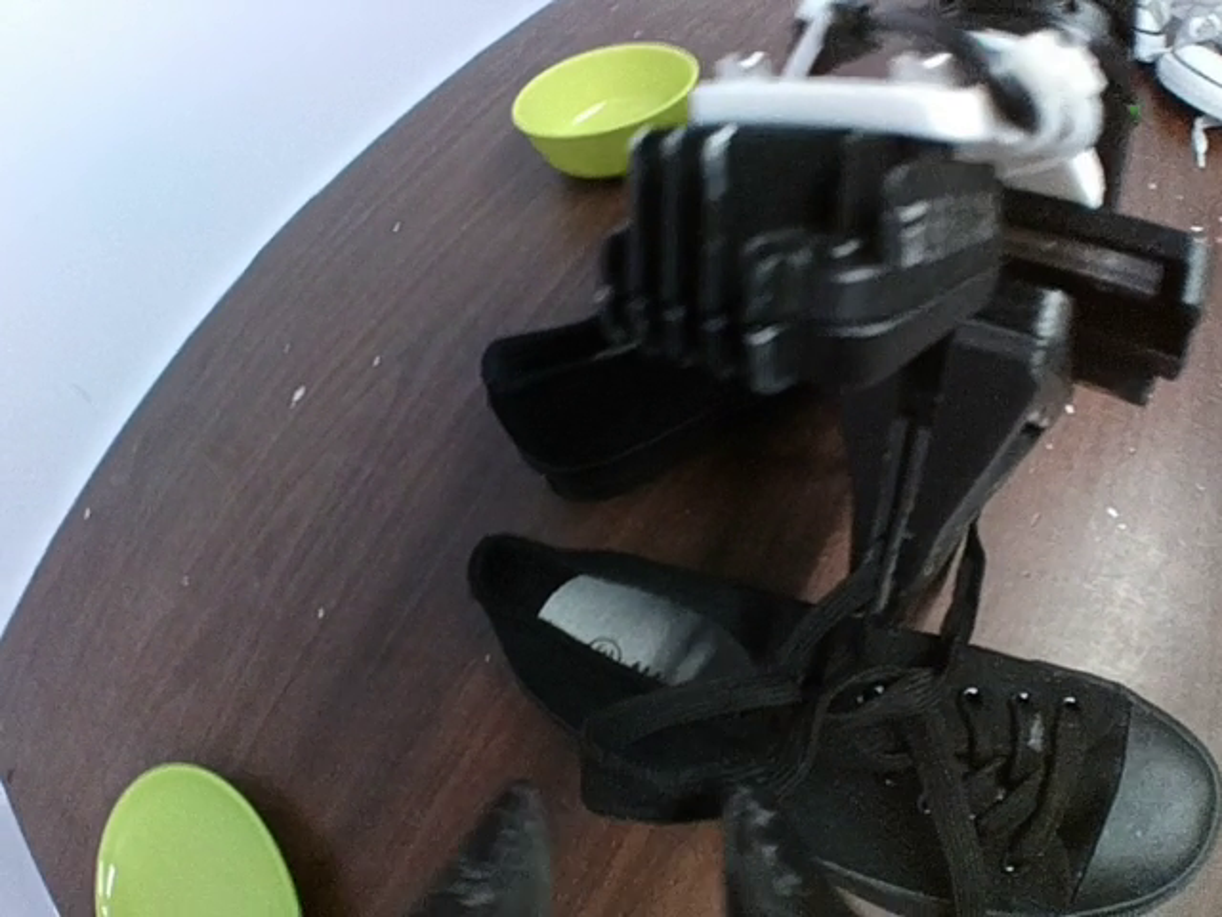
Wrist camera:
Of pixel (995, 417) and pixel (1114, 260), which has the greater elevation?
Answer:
pixel (1114, 260)
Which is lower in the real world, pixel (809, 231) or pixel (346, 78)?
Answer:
pixel (346, 78)
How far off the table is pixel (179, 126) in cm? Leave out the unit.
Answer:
12.2
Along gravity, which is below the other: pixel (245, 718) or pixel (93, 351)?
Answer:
pixel (245, 718)
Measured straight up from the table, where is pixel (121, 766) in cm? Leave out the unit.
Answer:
0.0
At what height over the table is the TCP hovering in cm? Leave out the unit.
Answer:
12.5
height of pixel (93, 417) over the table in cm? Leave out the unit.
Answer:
1.8
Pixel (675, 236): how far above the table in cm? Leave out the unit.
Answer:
18.8
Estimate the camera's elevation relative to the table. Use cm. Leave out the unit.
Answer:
22.9
